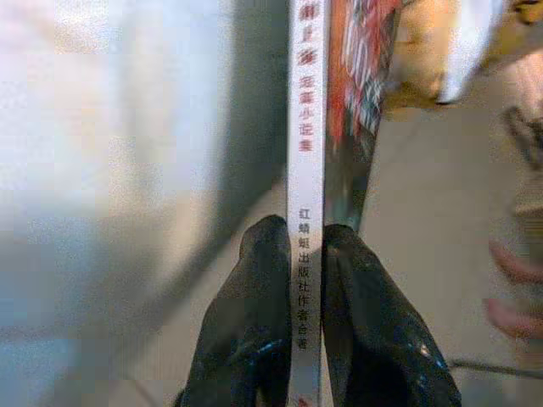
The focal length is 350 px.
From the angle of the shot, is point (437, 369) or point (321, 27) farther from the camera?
point (321, 27)

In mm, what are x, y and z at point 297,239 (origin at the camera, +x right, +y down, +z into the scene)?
(5, 9, 86)

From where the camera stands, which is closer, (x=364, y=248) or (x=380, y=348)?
(x=380, y=348)

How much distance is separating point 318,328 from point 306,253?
0.020 m

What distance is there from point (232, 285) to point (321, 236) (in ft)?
0.086

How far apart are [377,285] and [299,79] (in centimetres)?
5.1

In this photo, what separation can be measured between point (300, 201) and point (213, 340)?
39 mm

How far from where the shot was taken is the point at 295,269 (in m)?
0.087

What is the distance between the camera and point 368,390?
0.063 metres

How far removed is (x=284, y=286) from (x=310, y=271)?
0.017 m

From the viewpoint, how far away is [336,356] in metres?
0.073

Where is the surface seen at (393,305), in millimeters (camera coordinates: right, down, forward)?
(22, 19, 66)

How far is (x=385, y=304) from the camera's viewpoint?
6.6cm

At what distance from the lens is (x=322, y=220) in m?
0.087

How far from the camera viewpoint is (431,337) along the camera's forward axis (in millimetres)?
64

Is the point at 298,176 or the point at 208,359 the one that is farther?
the point at 298,176

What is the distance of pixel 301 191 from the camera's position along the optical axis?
86 mm

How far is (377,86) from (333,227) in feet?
0.352

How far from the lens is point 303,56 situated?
8.2cm

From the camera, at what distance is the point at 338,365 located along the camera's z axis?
0.232 ft

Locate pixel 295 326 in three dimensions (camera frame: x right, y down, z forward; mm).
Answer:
(5, 32, 90)
